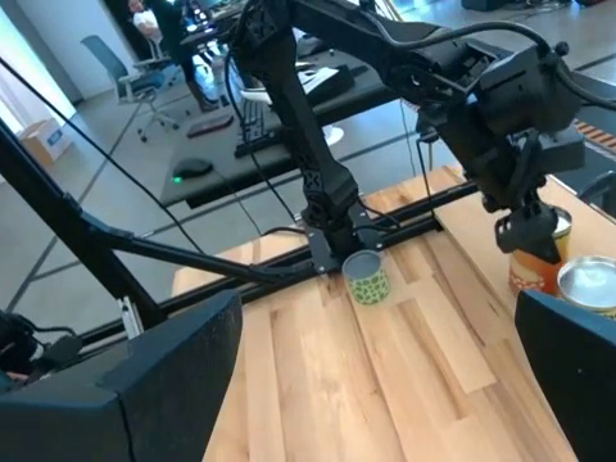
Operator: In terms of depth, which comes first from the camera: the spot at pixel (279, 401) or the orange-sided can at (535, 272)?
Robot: The orange-sided can at (535, 272).
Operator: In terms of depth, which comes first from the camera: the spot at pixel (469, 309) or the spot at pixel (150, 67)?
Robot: The spot at pixel (469, 309).
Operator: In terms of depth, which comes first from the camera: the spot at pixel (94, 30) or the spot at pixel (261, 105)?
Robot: The spot at pixel (261, 105).
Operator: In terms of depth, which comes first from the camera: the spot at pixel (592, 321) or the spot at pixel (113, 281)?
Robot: The spot at pixel (592, 321).
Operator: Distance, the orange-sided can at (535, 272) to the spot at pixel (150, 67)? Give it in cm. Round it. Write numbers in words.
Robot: Four hundred seventy-four centimetres.
